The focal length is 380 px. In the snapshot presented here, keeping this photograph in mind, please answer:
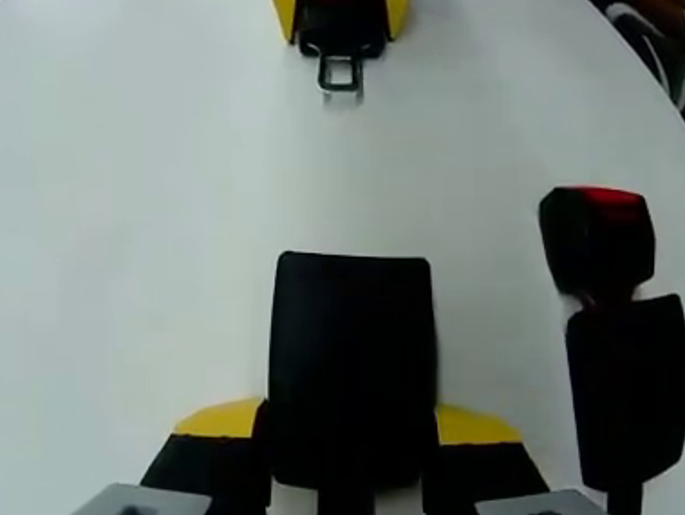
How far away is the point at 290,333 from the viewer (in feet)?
0.34

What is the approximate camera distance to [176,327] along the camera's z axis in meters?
0.14

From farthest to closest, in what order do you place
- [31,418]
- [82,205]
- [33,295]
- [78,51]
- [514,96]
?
[78,51] > [514,96] > [82,205] > [33,295] > [31,418]

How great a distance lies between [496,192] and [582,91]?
13.0 centimetres

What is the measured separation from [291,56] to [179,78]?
71 millimetres

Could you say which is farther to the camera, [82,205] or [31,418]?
[82,205]

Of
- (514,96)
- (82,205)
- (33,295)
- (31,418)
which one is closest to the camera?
(31,418)

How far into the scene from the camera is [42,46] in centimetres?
23.6

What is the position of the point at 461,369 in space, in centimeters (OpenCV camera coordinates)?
(4.5, 4.3, 13.5)

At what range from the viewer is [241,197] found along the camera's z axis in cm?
16.4

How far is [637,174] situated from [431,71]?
0.14 m

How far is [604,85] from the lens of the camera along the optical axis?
0.21 metres

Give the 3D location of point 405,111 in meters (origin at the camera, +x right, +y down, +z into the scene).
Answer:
(0.034, -0.076, 0.189)

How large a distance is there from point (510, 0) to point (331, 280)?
1.027 ft

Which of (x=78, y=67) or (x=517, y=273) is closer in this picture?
(x=517, y=273)

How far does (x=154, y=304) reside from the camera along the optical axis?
0.14 m

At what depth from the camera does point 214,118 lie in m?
0.18

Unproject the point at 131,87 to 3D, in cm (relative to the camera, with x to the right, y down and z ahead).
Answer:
(-13.5, -10.5, 19.9)

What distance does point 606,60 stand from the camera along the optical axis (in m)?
0.23

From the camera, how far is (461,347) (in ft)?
0.46

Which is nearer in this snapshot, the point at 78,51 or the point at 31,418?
the point at 31,418

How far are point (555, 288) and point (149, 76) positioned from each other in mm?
258
